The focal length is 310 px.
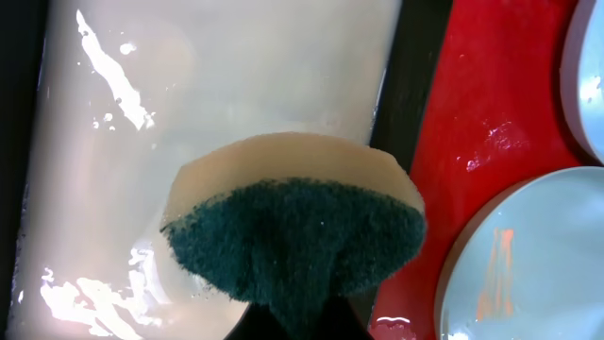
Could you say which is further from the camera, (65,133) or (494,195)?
(494,195)

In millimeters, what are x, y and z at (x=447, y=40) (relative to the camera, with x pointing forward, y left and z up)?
(182, -87, 78)

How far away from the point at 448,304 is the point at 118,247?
210mm

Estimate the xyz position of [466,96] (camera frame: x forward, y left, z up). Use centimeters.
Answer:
(19.0, -10.2, 4.6)

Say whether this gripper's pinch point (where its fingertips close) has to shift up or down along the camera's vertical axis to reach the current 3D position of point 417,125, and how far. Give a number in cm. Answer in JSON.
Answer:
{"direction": "up", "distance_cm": 5.5}

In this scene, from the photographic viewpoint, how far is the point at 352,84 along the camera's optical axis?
0.573 feet

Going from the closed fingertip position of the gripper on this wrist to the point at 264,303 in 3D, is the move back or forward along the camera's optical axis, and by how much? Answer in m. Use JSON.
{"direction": "back", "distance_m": 0.027}

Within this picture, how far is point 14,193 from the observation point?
0.478 feet

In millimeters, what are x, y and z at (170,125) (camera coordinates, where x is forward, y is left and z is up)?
(161, 70, 24)

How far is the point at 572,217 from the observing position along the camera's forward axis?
0.692 ft

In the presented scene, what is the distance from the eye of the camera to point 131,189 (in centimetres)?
16.2

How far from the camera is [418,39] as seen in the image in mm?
155

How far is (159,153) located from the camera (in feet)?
0.531

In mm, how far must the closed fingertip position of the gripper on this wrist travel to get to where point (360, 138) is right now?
106

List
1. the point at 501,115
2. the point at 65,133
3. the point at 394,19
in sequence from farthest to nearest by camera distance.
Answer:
the point at 501,115, the point at 394,19, the point at 65,133

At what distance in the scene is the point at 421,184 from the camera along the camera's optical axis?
0.194 metres

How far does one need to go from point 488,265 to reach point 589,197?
0.085 m

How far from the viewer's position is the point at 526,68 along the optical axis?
195 mm

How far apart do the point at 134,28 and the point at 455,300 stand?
252 mm

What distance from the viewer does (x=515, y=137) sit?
20.1 centimetres

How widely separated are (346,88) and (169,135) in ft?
0.330

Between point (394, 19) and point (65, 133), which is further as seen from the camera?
point (394, 19)

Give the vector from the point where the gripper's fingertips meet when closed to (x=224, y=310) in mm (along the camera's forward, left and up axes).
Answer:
(86, 46, -49)

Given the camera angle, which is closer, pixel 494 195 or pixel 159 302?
pixel 159 302

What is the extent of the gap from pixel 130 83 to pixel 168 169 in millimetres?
47

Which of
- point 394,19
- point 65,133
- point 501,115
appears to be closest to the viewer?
point 65,133

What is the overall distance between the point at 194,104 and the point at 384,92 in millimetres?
105
